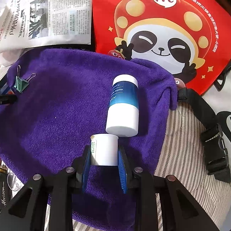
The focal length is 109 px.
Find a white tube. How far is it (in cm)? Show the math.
Pixel: (104, 149)
Edge pixels: (104, 133), (104, 165)
Size in pixels = 165 - 133 = 32 px
Physical size: about 3.0 cm
Distance = focal length * physical size / size in pixels = 109 * 3.0 / 32 = 10.2 cm
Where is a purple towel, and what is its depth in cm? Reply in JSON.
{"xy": [59, 110], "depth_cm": 14.7}
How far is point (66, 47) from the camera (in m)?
0.171
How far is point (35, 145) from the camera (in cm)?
12.5
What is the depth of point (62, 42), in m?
0.158
